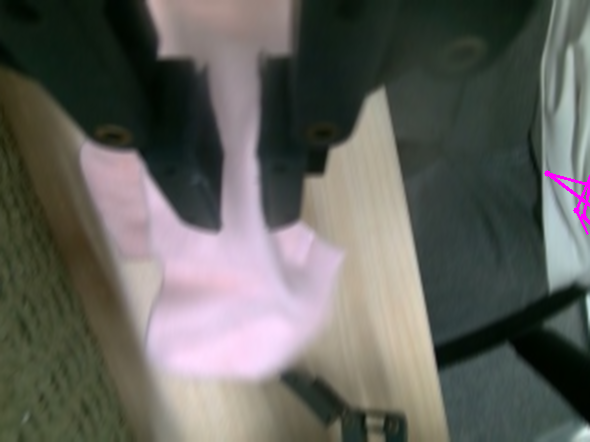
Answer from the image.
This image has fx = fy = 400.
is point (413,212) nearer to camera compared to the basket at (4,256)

No

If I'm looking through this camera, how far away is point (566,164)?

12.5 inches

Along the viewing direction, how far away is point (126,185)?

7.9 inches

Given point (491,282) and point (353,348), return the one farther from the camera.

Point (491,282)

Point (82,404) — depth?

6.8 inches

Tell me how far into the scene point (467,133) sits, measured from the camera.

13.8 inches

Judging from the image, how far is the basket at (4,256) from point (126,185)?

2.7 inches

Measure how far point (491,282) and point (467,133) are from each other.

5.3 inches

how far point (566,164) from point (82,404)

14.2 inches

